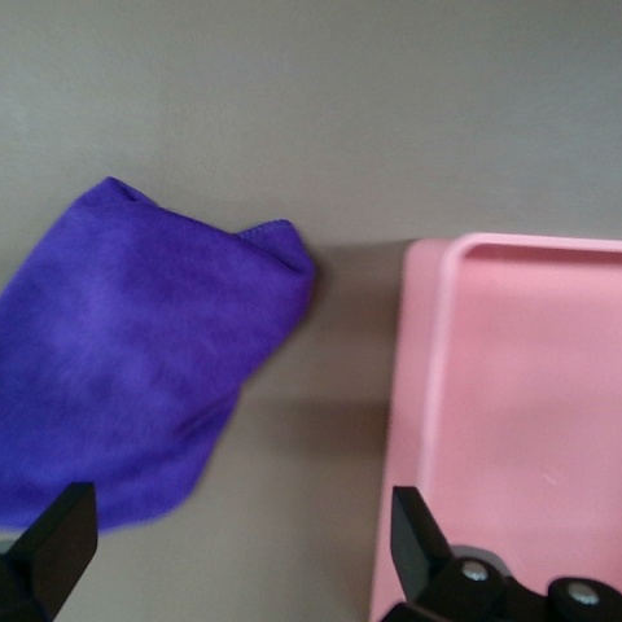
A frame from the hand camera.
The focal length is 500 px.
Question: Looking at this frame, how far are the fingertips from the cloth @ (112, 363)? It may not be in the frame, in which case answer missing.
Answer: 170 mm.

